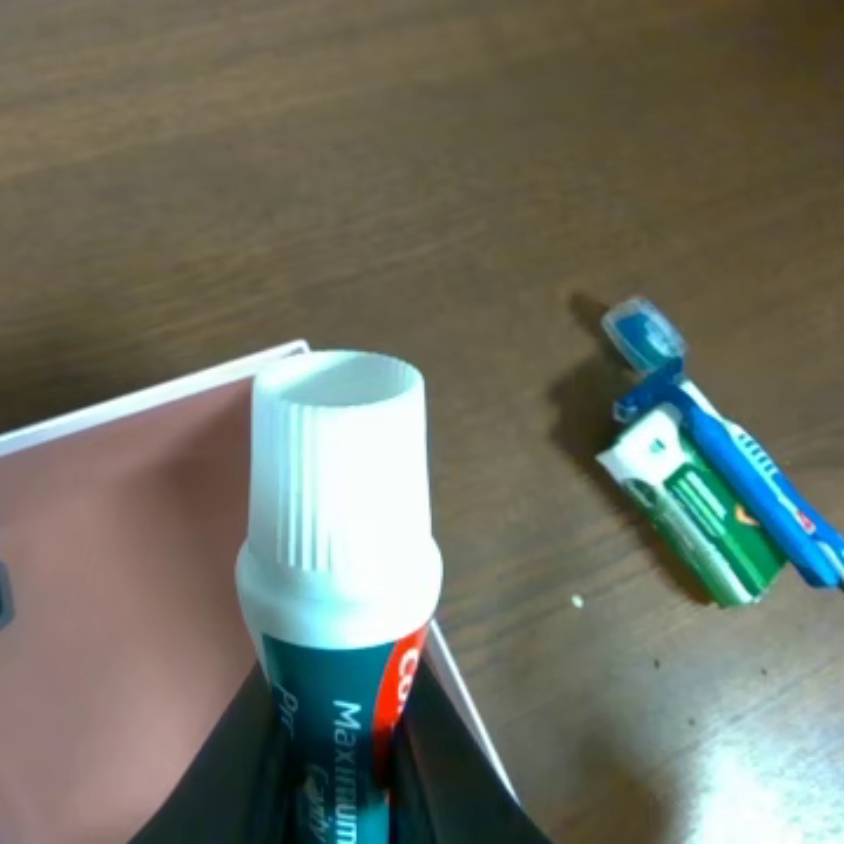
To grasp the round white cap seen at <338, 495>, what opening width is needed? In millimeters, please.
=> It measures about 16 mm.
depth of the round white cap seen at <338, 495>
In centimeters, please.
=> 6.8 cm, roughly.
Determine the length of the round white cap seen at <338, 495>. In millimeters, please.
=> It's 24 mm long.
